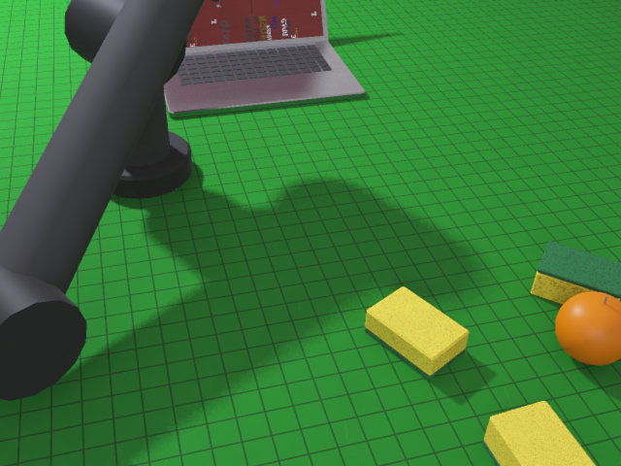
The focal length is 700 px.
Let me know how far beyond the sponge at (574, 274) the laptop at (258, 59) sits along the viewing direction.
Roughly 47.8 centimeters

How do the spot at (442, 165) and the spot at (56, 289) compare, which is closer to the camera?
The spot at (56, 289)

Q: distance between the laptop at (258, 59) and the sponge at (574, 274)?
Roughly 70.9 centimeters

